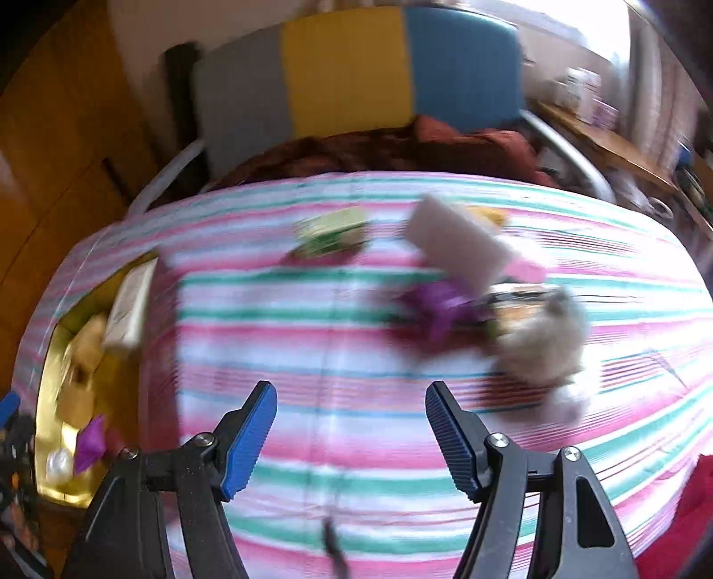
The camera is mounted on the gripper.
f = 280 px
Looking at this photo, is the striped tablecloth located at (357, 401) farther from the camera than the surface at (464, 451)? Return a boolean. Write "n/a" for anything that's not in the picture.
true

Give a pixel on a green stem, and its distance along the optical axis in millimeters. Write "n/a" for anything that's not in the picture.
n/a

I need to know: is the surface at (292, 259) nearer the camera than the white block located at (459, 245) is? Return a boolean. Write "n/a" for anything that's not in the picture.
false

